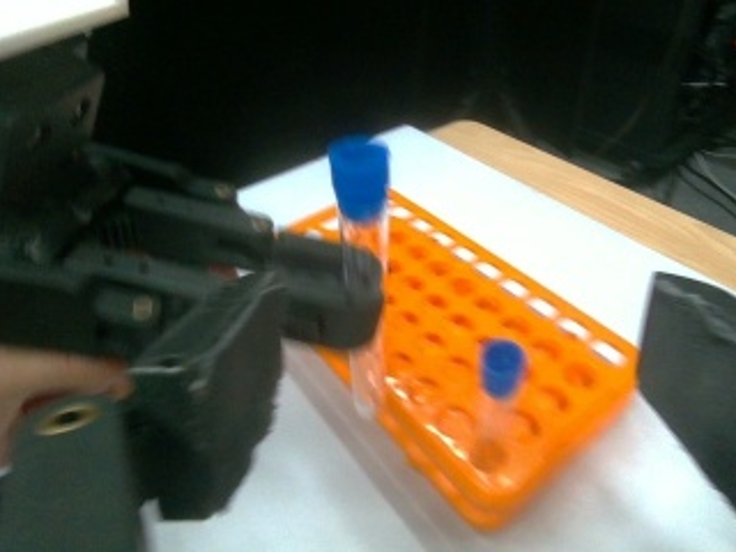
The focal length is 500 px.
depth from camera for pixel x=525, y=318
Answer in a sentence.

As far as I can tell, pixel x=525, y=318 is 28.2 centimeters from the camera.

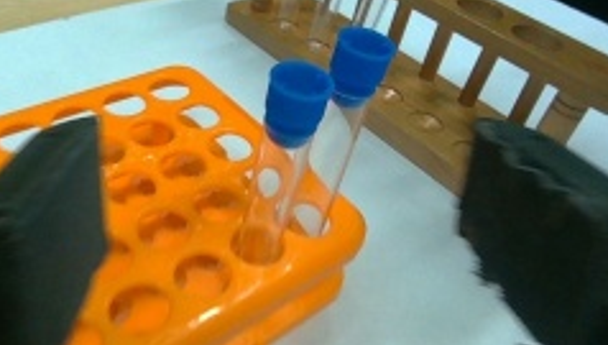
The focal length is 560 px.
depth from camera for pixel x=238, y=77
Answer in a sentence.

As far as I can tell, pixel x=238, y=77 is 34.4 centimeters from the camera.

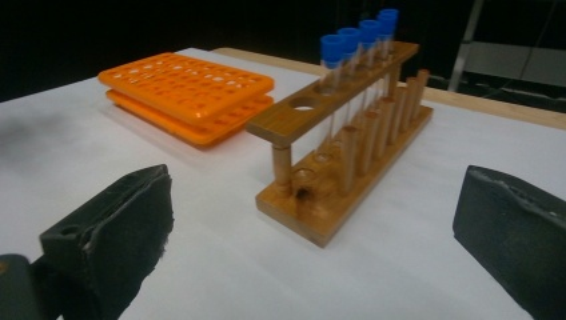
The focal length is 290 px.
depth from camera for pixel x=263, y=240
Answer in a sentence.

As far as I can tell, pixel x=263, y=240 is 21.9 centimeters from the camera.

